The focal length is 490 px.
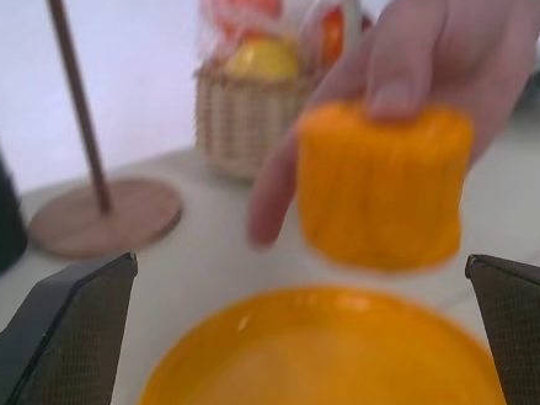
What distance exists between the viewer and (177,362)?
0.875ft

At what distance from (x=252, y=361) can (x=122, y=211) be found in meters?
0.230

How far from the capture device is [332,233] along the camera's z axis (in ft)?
0.487

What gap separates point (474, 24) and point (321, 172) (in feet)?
0.240

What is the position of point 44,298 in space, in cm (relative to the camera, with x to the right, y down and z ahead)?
(-3.4, 1.5, 7.2)

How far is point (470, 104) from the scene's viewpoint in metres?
0.178

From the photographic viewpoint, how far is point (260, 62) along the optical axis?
1.477ft

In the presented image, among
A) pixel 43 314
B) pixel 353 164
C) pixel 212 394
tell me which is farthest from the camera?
pixel 212 394

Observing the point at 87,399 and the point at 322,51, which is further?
the point at 322,51

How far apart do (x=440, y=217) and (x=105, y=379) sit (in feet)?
0.332

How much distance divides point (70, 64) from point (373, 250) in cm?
31.1

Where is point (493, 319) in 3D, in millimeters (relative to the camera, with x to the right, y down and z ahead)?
(44, 23, 95)

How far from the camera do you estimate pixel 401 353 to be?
28.3cm

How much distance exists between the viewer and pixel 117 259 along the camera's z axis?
0.306 feet

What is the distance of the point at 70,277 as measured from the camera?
0.260 feet

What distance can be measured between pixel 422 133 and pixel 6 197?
35.2 cm

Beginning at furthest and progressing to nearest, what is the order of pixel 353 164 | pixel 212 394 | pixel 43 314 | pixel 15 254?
pixel 15 254, pixel 212 394, pixel 353 164, pixel 43 314

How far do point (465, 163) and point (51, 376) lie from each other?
0.121m

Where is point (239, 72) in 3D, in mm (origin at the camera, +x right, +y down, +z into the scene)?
(-29, -121, 460)

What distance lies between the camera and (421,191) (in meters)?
0.135

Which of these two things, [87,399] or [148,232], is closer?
[87,399]

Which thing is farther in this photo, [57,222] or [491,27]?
[57,222]

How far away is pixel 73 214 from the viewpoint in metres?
0.450
